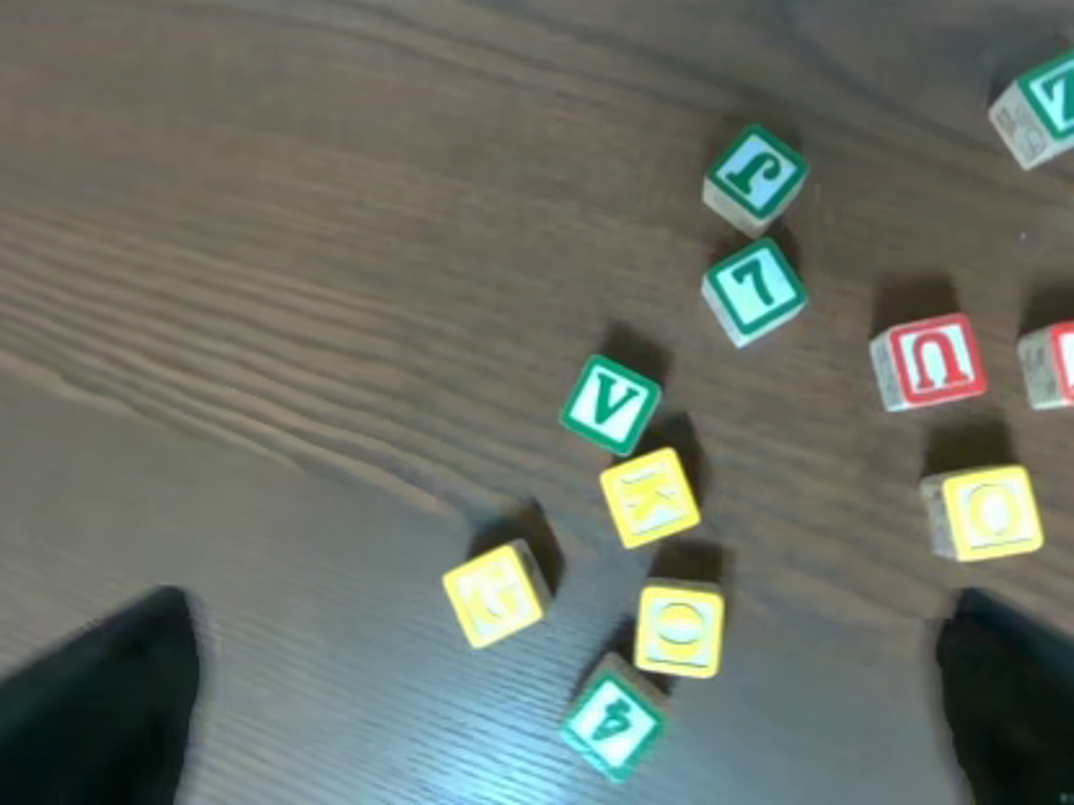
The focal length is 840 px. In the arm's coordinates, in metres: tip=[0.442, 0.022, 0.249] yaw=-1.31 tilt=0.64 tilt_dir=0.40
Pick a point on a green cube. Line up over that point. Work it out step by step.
Green cube: pixel (612, 402)
Spot straight below the gripper: (620, 538)
Offset right in the picture ≈ -0.003 m
Offset up in the picture ≈ 0.051 m
Picture right, in the arm's axes = (cos(yaw), sin(yaw)) = (cos(-1.31), sin(-1.31)) = (0.258, -0.966)
Picture up, in the arm's axes = (-sin(yaw), cos(yaw)) = (0.966, 0.258)
Move = offset right * picture right + offset up * picture up = -0.003 * (0.258, -0.966) + 0.051 * (0.966, 0.258) = (0.048, 0.016) m
Target = tip + move = (0.442, 0.022) + (0.048, 0.016) = (0.490, 0.038) m
Length of the move = sqrt(0.048^2 + 0.016^2) = 0.051 m
Lined up already (within 0.02 m)? 0.051 >= 0.02, so no
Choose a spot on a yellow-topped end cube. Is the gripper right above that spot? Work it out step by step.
Yellow-topped end cube: pixel (679, 609)
Spot straight below the gripper: (620, 538)
Offset right in the picture ≈ 0.022 m
Offset up in the picture ≈ -0.026 m
Picture right, in the arm's axes = (cos(yaw), sin(yaw)) = (cos(-1.31), sin(-1.31)) = (0.258, -0.966)
Picture up, in the arm's axes = (-sin(yaw), cos(yaw)) = (0.966, 0.258)
Move = offset right * picture right + offset up * picture up = 0.022 * (0.258, -0.966) + (-0.026) * (0.966, 0.258) = (-0.019, -0.028) m
Target = tip + move = (0.442, 0.022) + (-0.019, -0.028) = (0.423, -0.006) m
Length of the move = sqrt((-0.019)^2 + (-0.028)^2) = 0.034 m
Lined up (within 0.02 m)? 0.034 >= 0.02, so no
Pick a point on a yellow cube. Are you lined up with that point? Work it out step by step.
Yellow cube: pixel (645, 482)
Spot straight below the gripper: (620, 538)
Offset right in the picture ≈ 0.010 m
Offset up in the picture ≈ 0.020 m
Picture right, in the arm's axes = (cos(yaw), sin(yaw)) = (cos(-1.31), sin(-1.31)) = (0.258, -0.966)
Picture up, in the arm's axes = (-sin(yaw), cos(yaw)) = (0.966, 0.258)
Move = offset right * picture right + offset up * picture up = 0.010 * (0.258, -0.966) + 0.020 * (0.966, 0.258) = (0.022, -0.004) m
Target = tip + move = (0.442, 0.022) + (0.022, -0.004) = (0.464, 0.018) m
Length of the move = sqrt(0.022^2 + (-0.004)^2) = 0.022 m
Lined up (within 0.02 m)? 0.022 >= 0.02, so no
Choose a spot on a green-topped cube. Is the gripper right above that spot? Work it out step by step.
Green-topped cube: pixel (754, 296)
Spot straight below the gripper: (620, 538)
Offset right in the picture ≈ 0.052 m
Offset up in the picture ≈ 0.091 m
Picture right, in the arm's axes = (cos(yaw), sin(yaw)) = (cos(-1.31), sin(-1.31)) = (0.258, -0.966)
Picture up, in the arm's axes = (-sin(yaw), cos(yaw)) = (0.966, 0.258)
Move = offset right * picture right + offset up * picture up = 0.052 * (0.258, -0.966) + 0.091 * (0.966, 0.258) = (0.101, -0.027) m
Target = tip + move = (0.442, 0.022) + (0.101, -0.027) = (0.543, -0.005) m
Length of the move = sqrt(0.101^2 + (-0.027)^2) = 0.105 m
Lined up (within 0.02 m)? 0.105 >= 0.02, so no
